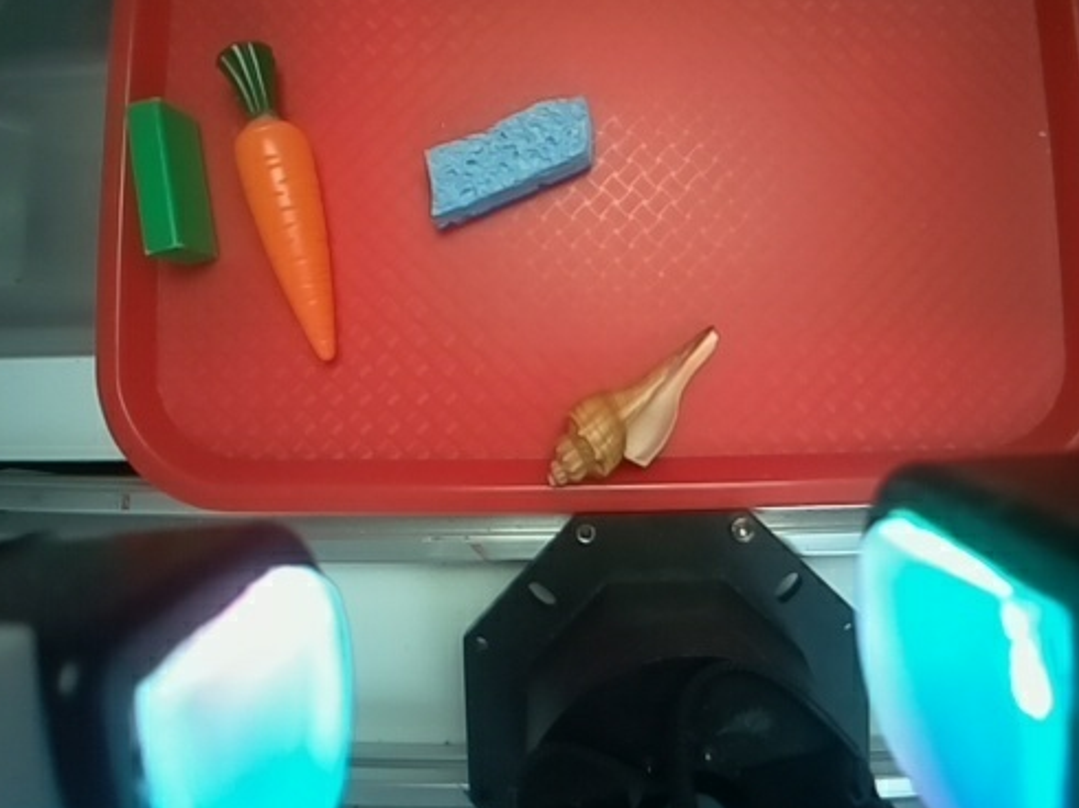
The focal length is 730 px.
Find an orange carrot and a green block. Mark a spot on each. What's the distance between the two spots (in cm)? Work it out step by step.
Orange carrot: at (291, 229), depth ≈ 27.5 cm
Green block: at (172, 181), depth ≈ 27.5 cm
Gap across the image ≈ 5.2 cm
Depth gap = 27.5 - 27.5 = 0.0 cm
Total distance = √(gap across the image² + depth gap²) = √(5.2² + 0.0²) = 5.2 cm
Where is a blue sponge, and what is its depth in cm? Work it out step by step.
Location: (506, 159)
Edges: (431, 193), (593, 125)
Size in pixels = √((593 - 431)² + (193 - 125)²) = 176 px
True size ≈ 6.9 cm
Depth = focal length · true size / size in pixels = 730 · 6.9 / 176 = 28.6 cm
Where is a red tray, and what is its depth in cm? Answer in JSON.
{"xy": [886, 172], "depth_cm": 30.1}
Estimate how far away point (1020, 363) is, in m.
0.297
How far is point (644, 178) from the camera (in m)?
0.299
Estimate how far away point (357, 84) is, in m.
0.300
